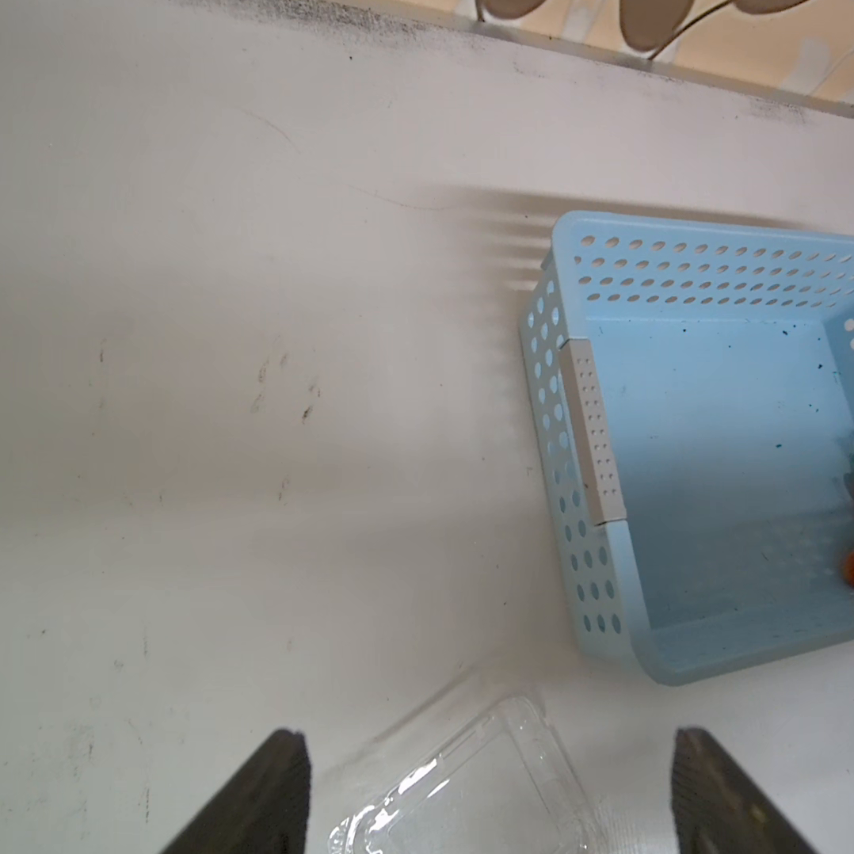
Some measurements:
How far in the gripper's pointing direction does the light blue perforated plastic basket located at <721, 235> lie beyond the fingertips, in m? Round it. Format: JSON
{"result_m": 0.26}
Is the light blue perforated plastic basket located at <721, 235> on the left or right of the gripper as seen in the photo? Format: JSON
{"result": "right"}
